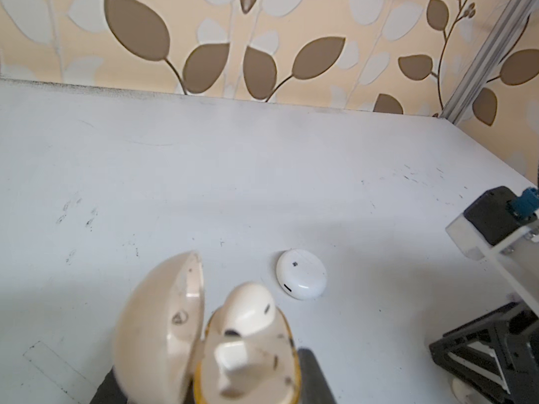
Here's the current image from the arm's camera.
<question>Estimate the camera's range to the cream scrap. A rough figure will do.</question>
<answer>Roughly 27 centimeters.</answer>
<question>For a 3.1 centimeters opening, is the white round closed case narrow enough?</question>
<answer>Nope.</answer>
